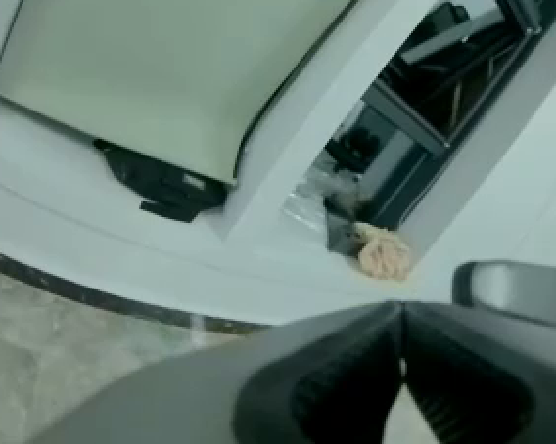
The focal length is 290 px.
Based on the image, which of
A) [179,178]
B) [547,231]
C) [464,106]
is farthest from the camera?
[547,231]

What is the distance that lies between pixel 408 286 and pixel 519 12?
54.57 inches

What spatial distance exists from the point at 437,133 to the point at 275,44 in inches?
32.05

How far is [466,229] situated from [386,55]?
929 mm

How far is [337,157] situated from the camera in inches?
100.07

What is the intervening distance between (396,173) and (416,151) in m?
0.15

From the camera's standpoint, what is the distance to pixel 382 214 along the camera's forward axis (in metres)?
1.42

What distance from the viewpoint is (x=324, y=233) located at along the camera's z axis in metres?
1.17

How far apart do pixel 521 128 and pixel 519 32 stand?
1.684 feet

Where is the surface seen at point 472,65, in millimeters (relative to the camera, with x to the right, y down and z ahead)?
(919, -761, 1080)

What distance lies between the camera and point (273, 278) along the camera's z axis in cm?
100.1

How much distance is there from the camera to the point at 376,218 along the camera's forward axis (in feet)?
4.73

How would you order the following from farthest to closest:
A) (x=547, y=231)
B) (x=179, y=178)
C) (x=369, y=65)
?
1. (x=547, y=231)
2. (x=179, y=178)
3. (x=369, y=65)

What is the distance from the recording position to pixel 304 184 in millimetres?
1194

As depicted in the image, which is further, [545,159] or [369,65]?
[545,159]

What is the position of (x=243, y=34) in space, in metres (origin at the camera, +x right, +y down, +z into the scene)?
(-0.119, -0.481, 0.705)

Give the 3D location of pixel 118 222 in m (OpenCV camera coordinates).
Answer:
(-0.411, 0.011, 0.786)

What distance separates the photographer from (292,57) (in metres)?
0.78

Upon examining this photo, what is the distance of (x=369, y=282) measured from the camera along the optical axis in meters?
1.18

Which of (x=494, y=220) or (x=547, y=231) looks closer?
(x=494, y=220)

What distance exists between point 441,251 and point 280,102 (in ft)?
3.10

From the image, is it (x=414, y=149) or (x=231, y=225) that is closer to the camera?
(x=231, y=225)

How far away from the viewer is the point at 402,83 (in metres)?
1.45
